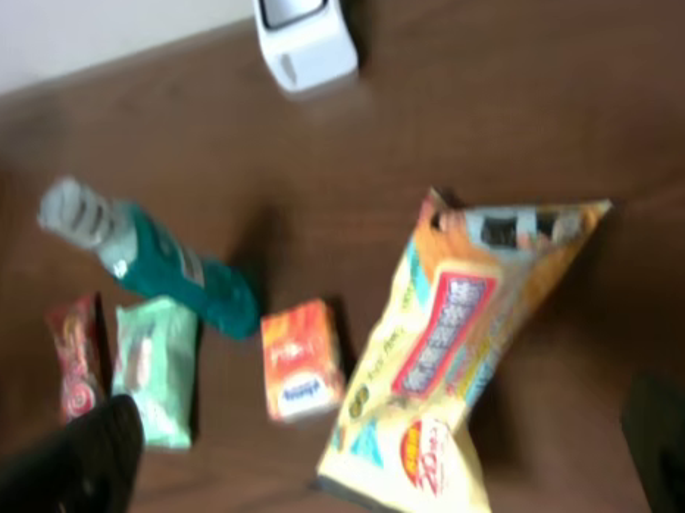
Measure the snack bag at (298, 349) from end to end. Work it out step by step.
Actual size: about 7.4 cm
Opposite edges: (292, 309), (308, 414)
Apparent size = sqrt((308 - 292)^2 + (414 - 309)^2) = 106 px
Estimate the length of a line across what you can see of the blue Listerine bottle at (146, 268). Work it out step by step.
Actual size: about 4.2 cm
Opposite edges: (132, 290), (168, 234)
Apparent size = sqrt((168 - 132)^2 + (290 - 234)^2) = 67 px
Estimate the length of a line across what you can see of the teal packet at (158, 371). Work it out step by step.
Actual size: about 6.4 cm
Opposite edges: (114, 369), (194, 374)
Apparent size = sqrt((194 - 114)^2 + (374 - 369)^2) = 80 px
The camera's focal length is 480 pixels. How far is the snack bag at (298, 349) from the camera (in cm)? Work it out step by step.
Distance from the camera = focal length * actual size / apparent size = 480 * 7.4 / 106 = 33.5 cm
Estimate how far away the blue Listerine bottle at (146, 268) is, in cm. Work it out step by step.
Distance from the camera = focal length * actual size / apparent size = 480 * 4.2 / 67 = 30.1 cm
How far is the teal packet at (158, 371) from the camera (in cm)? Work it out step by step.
Distance from the camera = focal length * actual size / apparent size = 480 * 6.4 / 80 = 38.4 cm
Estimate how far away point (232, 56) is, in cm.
56.8
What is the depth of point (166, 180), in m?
0.51
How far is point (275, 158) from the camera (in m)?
0.46
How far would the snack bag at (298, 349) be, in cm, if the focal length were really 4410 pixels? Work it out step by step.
Distance from the camera = focal length * actual size / apparent size = 4410 * 7.4 / 106 = 307.9 cm
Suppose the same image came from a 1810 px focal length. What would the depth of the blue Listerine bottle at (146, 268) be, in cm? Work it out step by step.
Distance from the camera = focal length * actual size / apparent size = 1810 * 4.2 / 67 = 113.5 cm
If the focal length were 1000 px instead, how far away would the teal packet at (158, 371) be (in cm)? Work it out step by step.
Distance from the camera = focal length * actual size / apparent size = 1000 * 6.4 / 80 = 80.0 cm
